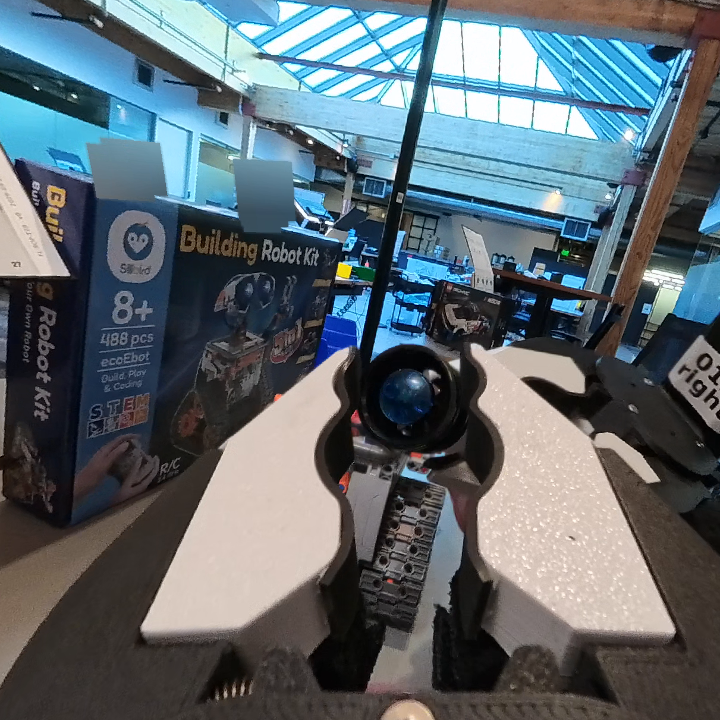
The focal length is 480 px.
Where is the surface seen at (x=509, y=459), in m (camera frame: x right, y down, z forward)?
(0.029, 0.019, 0.086)

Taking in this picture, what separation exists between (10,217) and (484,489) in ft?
0.977

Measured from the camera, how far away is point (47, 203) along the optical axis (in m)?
0.296

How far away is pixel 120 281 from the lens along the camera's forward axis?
12.56 inches

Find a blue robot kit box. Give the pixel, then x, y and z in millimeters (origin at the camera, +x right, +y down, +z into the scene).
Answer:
(162, 355), at (-138, 0, 367)

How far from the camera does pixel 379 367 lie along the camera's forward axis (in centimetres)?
13.6

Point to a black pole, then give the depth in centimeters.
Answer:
[409,151], 160.7 centimeters

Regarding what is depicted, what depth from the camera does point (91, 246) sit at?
0.969ft

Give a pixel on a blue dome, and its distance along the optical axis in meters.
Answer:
(406, 402), 0.134 meters

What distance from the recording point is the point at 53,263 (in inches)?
11.30

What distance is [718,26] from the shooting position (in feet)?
10.778

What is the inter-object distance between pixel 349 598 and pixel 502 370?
66mm

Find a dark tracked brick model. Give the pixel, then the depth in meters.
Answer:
[399,541], 0.294 meters

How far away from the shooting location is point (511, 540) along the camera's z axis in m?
0.070

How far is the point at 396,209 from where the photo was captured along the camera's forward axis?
1.646 meters

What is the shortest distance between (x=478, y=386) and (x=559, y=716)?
0.074 m

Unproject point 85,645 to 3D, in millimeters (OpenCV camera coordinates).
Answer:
(-34, 37, 62)
